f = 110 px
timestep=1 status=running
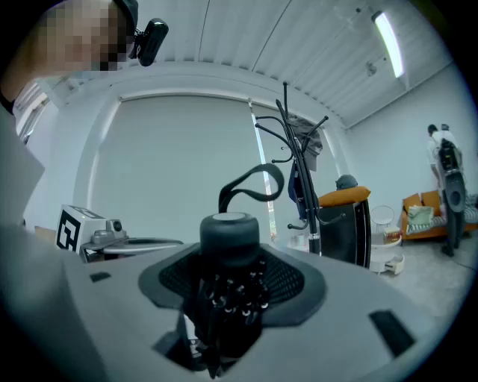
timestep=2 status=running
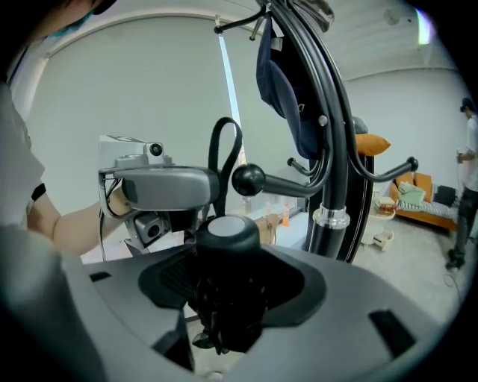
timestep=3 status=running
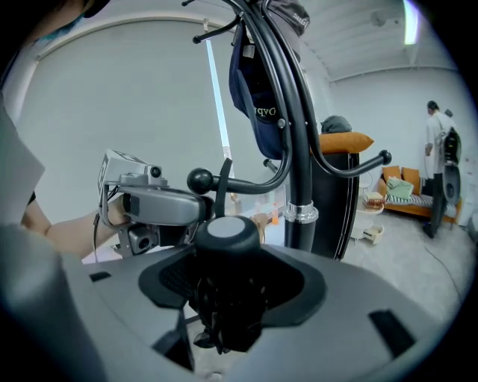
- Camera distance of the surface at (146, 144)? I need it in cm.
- around 50.8 cm
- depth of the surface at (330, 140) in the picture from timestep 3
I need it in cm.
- around 51.4 cm
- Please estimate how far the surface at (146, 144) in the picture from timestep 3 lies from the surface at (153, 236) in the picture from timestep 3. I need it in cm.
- around 62.1 cm
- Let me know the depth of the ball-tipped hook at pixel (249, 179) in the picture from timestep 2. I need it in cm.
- around 6.4 cm
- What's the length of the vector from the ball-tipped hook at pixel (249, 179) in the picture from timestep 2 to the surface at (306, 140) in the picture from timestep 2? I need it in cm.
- around 10.4 cm
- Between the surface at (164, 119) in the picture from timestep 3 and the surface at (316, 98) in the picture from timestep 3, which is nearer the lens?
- the surface at (164, 119) in the picture from timestep 3
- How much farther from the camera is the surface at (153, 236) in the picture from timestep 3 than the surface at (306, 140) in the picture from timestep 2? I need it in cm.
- 2.4 cm
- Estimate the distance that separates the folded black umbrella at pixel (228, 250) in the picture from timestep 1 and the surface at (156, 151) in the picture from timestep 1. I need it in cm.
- around 112.4 cm
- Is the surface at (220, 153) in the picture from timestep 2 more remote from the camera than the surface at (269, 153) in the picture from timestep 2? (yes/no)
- no
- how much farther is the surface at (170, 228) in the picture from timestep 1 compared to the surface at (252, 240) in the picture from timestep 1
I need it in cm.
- around 71.1 cm
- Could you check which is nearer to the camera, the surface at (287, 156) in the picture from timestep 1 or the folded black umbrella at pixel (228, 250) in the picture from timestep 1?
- the folded black umbrella at pixel (228, 250) in the picture from timestep 1
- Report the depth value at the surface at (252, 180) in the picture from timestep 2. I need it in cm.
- around 6.4 cm
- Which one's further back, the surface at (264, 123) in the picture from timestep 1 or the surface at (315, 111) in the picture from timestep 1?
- the surface at (315, 111) in the picture from timestep 1
